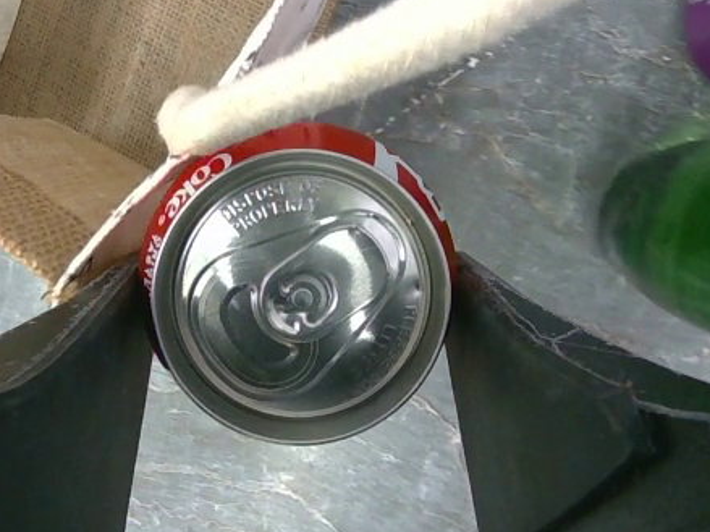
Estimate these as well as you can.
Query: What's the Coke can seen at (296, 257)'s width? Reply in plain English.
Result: The Coke can seen at (296, 257) measures 5.8 cm across.
